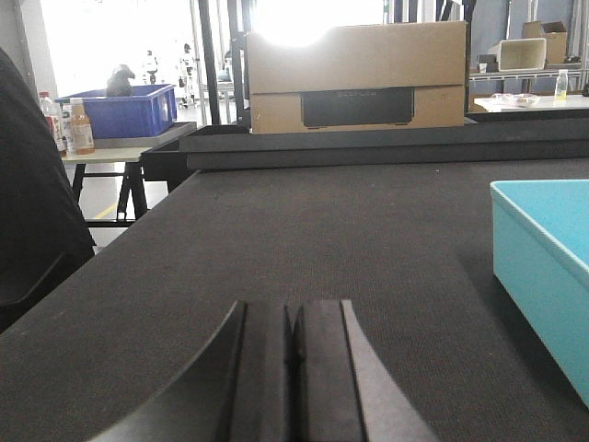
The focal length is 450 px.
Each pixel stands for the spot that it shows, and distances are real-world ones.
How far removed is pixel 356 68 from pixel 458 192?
0.373 metres

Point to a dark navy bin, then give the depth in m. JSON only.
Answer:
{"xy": [124, 110], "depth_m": 1.244}

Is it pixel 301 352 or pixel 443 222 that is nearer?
pixel 301 352

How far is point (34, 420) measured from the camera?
0.311 m

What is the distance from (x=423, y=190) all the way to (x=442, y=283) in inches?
13.53

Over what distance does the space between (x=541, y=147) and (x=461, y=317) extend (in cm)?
74.8

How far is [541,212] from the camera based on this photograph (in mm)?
463

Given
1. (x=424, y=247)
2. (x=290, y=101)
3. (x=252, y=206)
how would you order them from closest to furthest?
(x=424, y=247), (x=252, y=206), (x=290, y=101)

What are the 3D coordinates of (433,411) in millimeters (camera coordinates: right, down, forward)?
(98, 137, 300)

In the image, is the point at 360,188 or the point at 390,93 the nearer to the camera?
the point at 360,188

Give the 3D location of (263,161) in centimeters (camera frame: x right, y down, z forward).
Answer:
(-4.2, -8.3, 94.3)

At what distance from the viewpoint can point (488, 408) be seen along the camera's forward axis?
29.6 centimetres

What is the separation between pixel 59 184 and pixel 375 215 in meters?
0.688

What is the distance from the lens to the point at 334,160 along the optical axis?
97.0 centimetres

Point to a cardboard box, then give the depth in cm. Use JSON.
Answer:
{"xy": [360, 77], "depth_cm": 98.0}

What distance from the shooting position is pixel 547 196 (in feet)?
1.501

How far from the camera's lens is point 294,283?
1.576ft

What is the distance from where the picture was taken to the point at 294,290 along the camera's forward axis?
18.30 inches

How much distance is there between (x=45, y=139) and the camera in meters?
0.943
